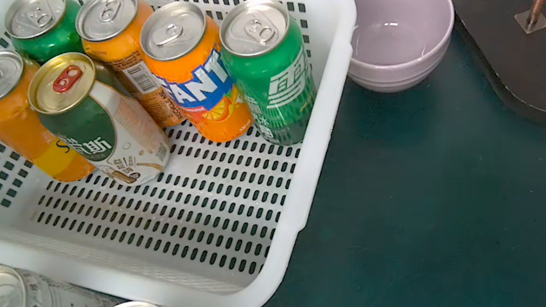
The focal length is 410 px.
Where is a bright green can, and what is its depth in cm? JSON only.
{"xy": [266, 62], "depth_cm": 30.4}
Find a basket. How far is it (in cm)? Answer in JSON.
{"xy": [185, 239], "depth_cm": 37.6}
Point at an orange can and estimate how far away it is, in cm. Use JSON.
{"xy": [182, 34], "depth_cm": 31.8}
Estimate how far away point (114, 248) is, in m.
0.38
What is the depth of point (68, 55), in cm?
32.6
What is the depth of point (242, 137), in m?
0.42
